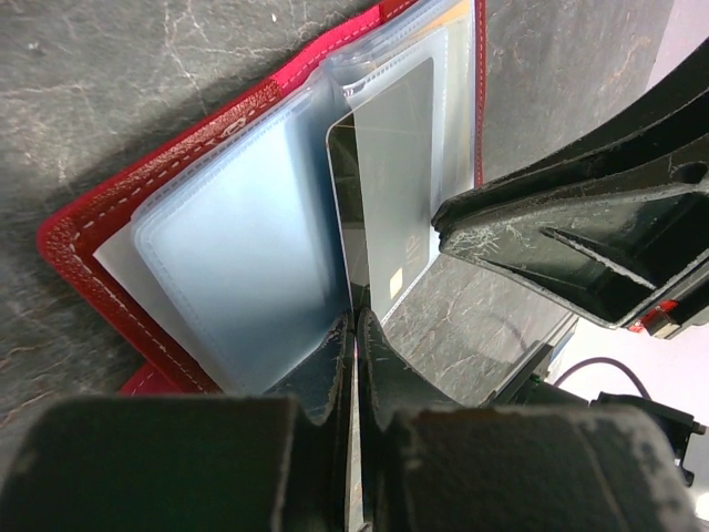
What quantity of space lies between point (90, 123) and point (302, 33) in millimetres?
56

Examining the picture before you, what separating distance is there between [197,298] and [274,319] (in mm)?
27

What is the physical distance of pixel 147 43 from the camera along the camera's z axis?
8.1 centimetres

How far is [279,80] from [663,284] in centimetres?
14.7

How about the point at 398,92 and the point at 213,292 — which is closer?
the point at 213,292

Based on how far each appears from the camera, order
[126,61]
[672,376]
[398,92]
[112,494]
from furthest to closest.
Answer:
[672,376] > [398,92] > [126,61] > [112,494]

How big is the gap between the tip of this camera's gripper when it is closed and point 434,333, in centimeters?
9.9

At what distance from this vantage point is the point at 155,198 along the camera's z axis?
8.2cm

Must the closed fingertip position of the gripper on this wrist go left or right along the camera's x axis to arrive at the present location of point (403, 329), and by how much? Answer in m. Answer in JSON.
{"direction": "right", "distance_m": 0.022}

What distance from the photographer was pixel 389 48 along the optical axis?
0.381ft

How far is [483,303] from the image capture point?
28.7 cm

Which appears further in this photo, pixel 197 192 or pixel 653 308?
pixel 653 308

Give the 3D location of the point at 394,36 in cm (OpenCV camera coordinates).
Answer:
(0.9, -6.4, 11.9)

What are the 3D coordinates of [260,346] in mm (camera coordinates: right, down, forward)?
(-27, 21, 117)

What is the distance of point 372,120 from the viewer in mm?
117

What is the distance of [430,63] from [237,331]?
97mm

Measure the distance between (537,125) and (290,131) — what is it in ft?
0.70

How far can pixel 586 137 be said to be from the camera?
16.5 centimetres

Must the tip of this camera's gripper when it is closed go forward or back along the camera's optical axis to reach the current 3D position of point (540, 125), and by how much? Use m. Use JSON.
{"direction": "forward", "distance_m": 0.121}

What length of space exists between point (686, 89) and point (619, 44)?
0.28m

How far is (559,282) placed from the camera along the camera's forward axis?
0.17 m

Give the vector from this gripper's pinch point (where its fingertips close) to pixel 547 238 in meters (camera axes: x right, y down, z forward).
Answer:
(0.071, -0.030, 0.010)

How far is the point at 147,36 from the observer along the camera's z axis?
3.16 inches

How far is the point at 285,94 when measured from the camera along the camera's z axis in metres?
0.10

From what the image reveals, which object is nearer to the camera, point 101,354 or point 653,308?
point 101,354

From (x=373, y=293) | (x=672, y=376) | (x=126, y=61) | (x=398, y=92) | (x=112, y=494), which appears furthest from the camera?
(x=672, y=376)

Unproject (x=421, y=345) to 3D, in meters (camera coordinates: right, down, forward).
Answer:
(0.032, 0.041, 0.228)
